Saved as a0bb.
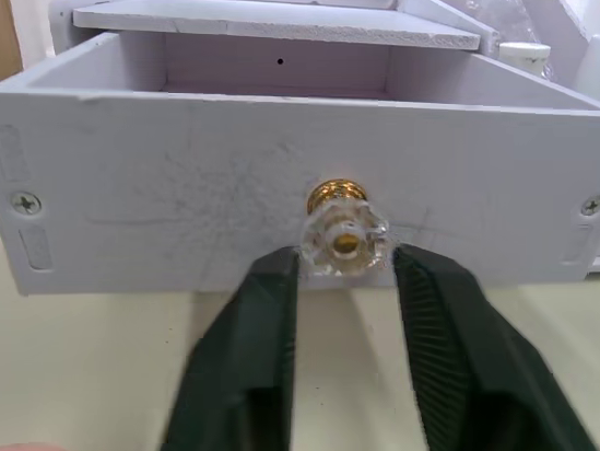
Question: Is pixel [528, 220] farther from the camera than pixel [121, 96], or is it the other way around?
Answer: pixel [528, 220]

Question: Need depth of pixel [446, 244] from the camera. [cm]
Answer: 11.2 cm

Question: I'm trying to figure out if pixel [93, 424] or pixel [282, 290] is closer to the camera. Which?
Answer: pixel [282, 290]

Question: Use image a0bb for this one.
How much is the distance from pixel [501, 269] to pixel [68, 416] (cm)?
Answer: 14.7 cm

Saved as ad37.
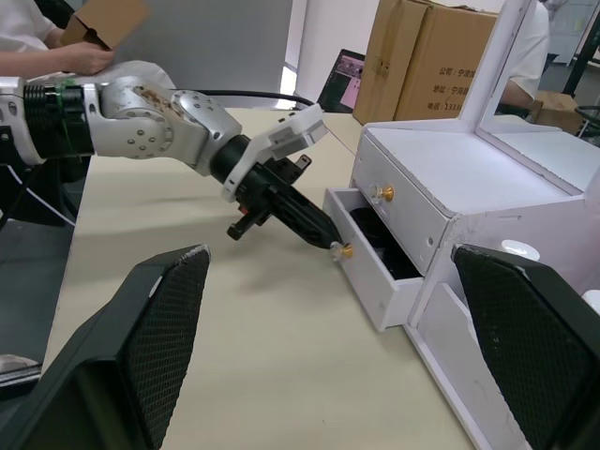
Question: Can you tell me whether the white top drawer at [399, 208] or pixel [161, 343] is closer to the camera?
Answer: pixel [161, 343]

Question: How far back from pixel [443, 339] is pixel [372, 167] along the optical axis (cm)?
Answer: 7.8 cm

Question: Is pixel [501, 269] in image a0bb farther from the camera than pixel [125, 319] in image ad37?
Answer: yes

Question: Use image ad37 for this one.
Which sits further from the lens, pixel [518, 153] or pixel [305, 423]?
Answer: pixel [518, 153]

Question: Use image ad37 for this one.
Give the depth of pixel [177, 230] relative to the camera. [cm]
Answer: 36.8 cm

